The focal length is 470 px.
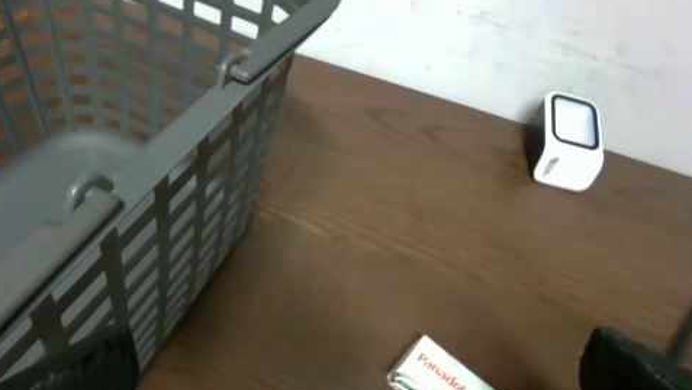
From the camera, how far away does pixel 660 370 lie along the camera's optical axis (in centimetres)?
7.3

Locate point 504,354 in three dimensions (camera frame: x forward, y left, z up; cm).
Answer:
(46.7, -15.7, -15.8)

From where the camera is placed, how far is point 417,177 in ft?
2.018

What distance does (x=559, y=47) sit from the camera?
66.7cm

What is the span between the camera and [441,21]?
0.680 m

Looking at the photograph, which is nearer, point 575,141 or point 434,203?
point 434,203

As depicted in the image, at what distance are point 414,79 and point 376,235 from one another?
32.7 centimetres

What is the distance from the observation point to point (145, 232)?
0.247 m

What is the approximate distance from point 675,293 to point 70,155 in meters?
0.714

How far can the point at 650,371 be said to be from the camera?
0.074 meters

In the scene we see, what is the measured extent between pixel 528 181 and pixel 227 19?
467mm

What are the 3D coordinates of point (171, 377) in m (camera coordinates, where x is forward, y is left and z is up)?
(0.391, 0.143, -0.150)

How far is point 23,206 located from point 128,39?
18.4cm

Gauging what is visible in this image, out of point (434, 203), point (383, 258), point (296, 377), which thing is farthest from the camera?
point (434, 203)

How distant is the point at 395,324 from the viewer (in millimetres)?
465

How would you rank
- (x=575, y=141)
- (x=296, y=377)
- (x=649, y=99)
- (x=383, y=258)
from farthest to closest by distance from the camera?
(x=649, y=99) → (x=575, y=141) → (x=383, y=258) → (x=296, y=377)

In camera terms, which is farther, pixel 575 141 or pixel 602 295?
pixel 575 141

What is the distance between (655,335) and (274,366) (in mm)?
421

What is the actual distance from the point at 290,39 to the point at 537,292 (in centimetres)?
41.4

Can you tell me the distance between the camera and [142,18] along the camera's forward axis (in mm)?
411

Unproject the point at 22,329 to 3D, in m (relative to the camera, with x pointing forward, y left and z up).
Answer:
(0.189, 0.128, -0.053)

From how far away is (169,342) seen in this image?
0.409 m

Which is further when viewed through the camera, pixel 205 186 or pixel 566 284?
pixel 566 284
